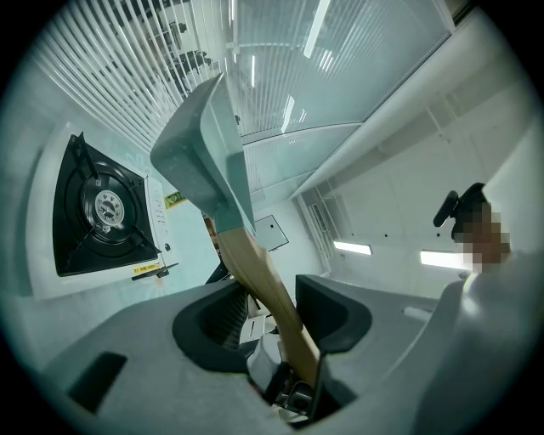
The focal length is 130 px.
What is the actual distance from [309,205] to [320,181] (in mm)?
937

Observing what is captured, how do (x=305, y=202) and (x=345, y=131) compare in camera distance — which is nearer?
(x=345, y=131)

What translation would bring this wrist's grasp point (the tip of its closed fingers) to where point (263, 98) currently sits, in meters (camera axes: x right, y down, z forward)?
(-0.054, -0.597, 0.366)

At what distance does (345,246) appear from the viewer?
2657mm

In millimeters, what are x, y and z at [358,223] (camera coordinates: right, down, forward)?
(2033, 180, 2741)

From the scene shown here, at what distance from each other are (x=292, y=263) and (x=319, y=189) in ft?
7.99

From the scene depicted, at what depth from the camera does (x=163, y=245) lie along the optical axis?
0.851 feet

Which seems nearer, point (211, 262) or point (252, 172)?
point (211, 262)

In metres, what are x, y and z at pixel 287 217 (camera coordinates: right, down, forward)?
(0.464, 0.049, 4.022)

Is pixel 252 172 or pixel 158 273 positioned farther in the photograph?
pixel 252 172

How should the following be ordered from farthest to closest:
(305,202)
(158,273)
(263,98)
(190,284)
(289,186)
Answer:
(305,202) → (289,186) → (263,98) → (190,284) → (158,273)

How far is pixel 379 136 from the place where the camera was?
130.0 centimetres

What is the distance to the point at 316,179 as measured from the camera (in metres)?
2.66

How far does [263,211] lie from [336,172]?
229.2cm

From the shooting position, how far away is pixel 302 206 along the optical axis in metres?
3.90

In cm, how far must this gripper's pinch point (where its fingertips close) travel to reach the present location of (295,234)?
397.3

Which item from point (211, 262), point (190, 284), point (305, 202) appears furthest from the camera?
point (305, 202)

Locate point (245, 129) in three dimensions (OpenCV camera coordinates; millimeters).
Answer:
(-155, -481, 632)

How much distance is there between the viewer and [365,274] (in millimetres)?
2957

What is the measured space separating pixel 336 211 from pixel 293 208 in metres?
1.31

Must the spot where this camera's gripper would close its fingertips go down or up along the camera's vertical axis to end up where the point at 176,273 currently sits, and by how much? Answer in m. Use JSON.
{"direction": "down", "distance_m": 0.147}

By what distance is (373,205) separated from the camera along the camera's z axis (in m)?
2.17

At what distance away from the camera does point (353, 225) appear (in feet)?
9.66

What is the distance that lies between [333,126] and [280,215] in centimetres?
323.1

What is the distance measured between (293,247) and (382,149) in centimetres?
333.2

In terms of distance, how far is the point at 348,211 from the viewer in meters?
2.95

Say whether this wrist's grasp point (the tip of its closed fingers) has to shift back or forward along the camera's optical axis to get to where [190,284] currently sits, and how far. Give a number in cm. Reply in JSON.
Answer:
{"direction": "forward", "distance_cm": 30.5}
